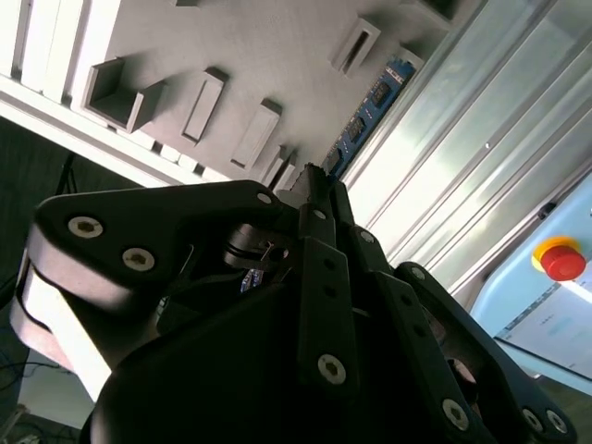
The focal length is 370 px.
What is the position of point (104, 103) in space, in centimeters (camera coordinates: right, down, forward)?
(-13.9, -8.5, 26.7)

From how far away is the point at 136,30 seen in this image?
262 millimetres

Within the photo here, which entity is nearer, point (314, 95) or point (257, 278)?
point (257, 278)

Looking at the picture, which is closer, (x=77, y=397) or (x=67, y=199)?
(x=67, y=199)

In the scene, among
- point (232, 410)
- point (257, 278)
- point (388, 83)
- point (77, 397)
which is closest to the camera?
point (232, 410)

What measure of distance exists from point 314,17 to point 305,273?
223mm

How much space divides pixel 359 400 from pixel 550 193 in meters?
0.328

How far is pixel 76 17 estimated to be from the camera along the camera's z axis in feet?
0.870

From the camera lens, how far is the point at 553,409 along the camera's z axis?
0.090m

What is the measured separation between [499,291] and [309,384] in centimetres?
33.2

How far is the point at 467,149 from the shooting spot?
0.300 m

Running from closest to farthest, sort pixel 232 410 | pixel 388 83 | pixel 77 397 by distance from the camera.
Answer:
pixel 232 410 → pixel 388 83 → pixel 77 397

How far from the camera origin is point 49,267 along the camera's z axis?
71 mm

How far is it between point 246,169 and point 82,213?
0.227 metres

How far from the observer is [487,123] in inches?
11.38

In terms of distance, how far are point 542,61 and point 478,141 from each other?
0.223 feet

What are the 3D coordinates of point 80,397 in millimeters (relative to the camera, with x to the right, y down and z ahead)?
(-1013, 844, 1716)

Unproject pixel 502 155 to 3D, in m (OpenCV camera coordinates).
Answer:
(0.172, -0.052, 0.302)

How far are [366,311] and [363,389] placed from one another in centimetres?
2.9

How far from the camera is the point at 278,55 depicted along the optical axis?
0.265 m

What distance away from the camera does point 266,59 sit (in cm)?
26.7

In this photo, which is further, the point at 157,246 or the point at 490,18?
the point at 490,18

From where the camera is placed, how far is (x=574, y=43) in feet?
0.842
